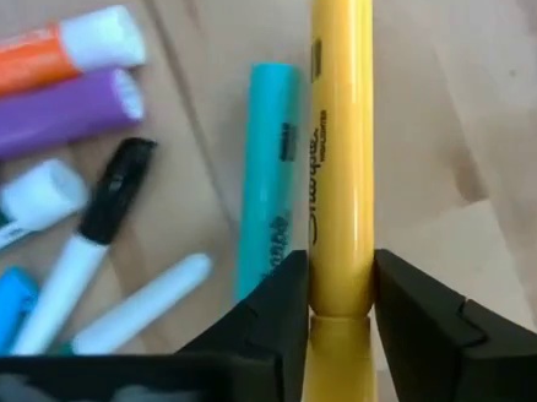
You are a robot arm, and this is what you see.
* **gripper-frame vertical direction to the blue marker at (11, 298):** down
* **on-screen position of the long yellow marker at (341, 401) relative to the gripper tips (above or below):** below
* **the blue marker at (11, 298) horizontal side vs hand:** left
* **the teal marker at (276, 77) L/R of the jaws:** left
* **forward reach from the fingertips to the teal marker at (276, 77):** 30 millimeters
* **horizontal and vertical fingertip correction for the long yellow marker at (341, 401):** left: 3 millimeters, then down: 19 millimeters
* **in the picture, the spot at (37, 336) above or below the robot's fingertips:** below
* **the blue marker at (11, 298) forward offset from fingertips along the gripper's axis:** 17 millimeters
